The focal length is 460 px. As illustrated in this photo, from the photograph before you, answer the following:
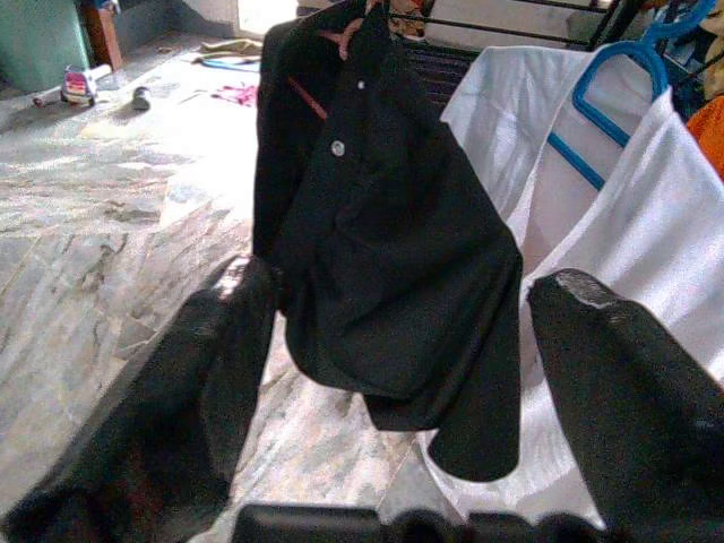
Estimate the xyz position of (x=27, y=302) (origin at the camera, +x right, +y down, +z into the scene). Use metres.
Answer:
(-0.772, 0.085, 1.054)

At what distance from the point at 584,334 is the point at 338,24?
352 mm

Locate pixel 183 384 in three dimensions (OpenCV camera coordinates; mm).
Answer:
(-24, 16, 61)

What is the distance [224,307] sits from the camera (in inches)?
2.92

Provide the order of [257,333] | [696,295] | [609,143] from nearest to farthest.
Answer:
[257,333] < [696,295] < [609,143]

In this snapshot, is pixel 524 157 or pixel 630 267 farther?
pixel 524 157

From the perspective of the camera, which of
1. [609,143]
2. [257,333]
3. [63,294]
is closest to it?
[257,333]

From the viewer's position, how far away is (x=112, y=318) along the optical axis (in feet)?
3.431

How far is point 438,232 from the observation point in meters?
0.340

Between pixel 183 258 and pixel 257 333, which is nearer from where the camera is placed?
pixel 257 333

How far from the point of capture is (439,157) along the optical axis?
1.096 ft

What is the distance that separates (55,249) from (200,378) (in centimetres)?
137.8

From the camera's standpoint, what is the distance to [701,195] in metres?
0.292

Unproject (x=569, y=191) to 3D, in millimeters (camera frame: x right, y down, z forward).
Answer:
(184, -66, 409)

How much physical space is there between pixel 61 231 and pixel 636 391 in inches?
57.97

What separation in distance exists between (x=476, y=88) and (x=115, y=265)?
104.8 cm

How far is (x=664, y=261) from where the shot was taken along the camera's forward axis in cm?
30.6

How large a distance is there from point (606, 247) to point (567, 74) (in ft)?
0.512

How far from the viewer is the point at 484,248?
1.084 ft

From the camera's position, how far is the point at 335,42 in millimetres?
372

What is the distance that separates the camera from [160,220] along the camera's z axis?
1.337 m

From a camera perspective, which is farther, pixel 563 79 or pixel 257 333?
pixel 563 79

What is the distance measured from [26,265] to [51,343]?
291 mm
